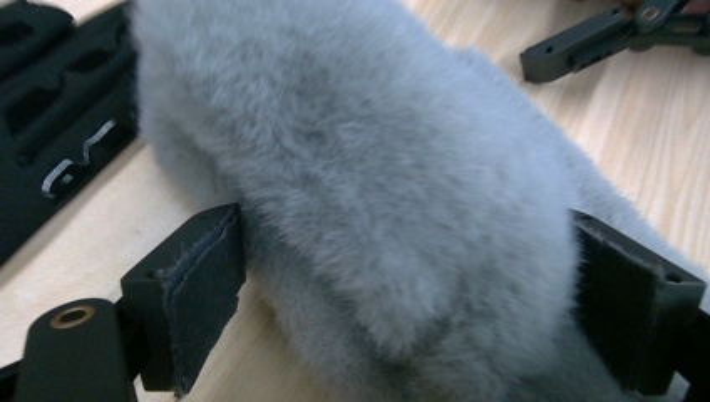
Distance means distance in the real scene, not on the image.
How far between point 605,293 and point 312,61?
0.259 ft

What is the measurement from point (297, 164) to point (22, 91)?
0.101m

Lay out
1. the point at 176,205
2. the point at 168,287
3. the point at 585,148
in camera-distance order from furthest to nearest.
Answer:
the point at 585,148, the point at 176,205, the point at 168,287

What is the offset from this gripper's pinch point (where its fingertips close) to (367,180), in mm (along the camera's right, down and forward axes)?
(-8, -11, -35)

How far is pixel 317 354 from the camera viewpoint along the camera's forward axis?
8.7 cm

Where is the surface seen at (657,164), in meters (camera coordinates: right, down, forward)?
(0.150, -0.017, 0.177)

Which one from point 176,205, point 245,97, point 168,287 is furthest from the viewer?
point 176,205

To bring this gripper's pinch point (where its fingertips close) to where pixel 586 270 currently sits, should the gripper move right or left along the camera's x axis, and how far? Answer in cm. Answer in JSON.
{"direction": "right", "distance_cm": 3.9}

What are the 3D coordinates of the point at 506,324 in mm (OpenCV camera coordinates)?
(31, 25, 72)

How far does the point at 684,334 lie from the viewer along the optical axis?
64mm

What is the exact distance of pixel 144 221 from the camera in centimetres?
11.7

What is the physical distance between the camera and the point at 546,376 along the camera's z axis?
0.074 m

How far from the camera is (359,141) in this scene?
0.257 feet

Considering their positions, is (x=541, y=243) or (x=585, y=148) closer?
(x=541, y=243)

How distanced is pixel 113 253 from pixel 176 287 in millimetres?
65

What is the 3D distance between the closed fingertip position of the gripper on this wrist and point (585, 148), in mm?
121

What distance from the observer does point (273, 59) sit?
82 mm

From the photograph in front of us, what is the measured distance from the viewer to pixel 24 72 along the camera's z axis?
0.116 metres

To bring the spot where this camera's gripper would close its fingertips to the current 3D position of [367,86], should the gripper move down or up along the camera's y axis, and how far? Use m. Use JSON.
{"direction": "up", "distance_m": 0.032}

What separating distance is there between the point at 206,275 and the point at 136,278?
0.015 metres

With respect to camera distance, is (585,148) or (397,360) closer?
(397,360)

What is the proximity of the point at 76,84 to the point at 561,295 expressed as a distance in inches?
6.02

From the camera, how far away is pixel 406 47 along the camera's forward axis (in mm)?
83

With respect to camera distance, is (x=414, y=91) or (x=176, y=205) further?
(x=176, y=205)

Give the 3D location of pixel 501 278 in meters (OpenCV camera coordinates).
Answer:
(0.030, 0.016, 0.073)

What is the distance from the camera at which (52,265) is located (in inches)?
4.21
